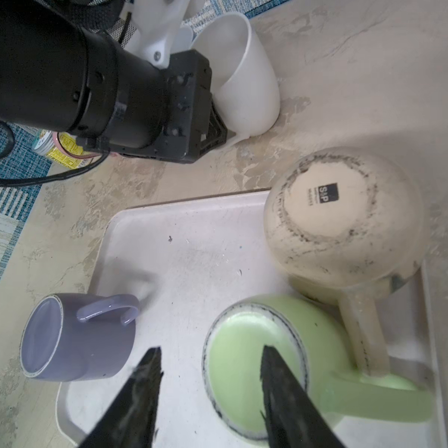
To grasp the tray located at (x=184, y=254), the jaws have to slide left.
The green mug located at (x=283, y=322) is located 5 cm from the end effector's fingertips.
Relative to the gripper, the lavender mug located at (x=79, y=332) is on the left.
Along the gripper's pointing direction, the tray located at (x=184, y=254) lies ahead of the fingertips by 20 cm.
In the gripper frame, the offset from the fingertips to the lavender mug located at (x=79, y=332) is 13 cm to the left, 12 cm down and 12 cm forward.
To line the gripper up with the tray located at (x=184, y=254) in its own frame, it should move 3 cm to the left and 8 cm down.
